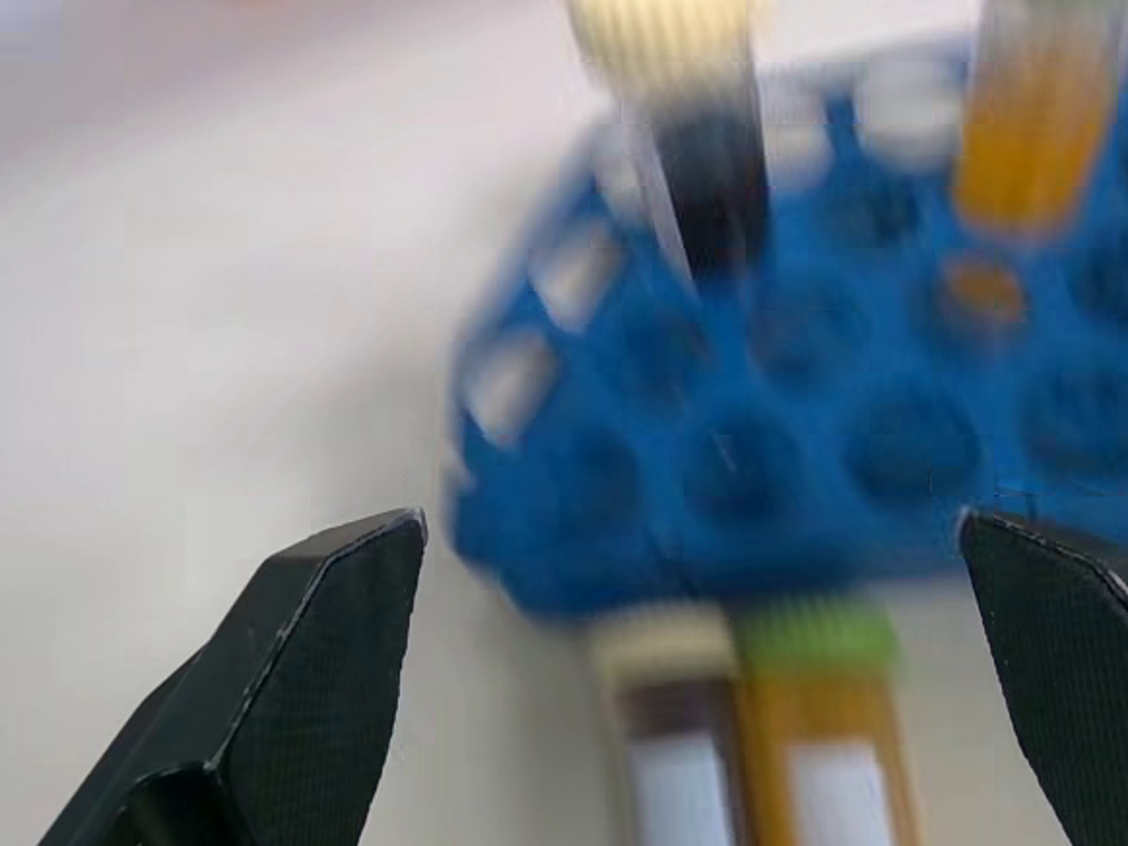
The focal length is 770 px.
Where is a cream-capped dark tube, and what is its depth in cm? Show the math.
Position in the image: (666, 664)
Opposite edges: (628, 783), (741, 762)
Size in the image = √((741 - 628)² + (783 - 762)²) = 115 px
Actual size ≈ 2.4 cm
Depth = focal length · actual size / size in the image = 770 · 2.4 / 115 = 16.1 cm
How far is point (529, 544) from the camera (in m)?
0.17
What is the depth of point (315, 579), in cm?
7.3
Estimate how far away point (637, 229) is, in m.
0.20
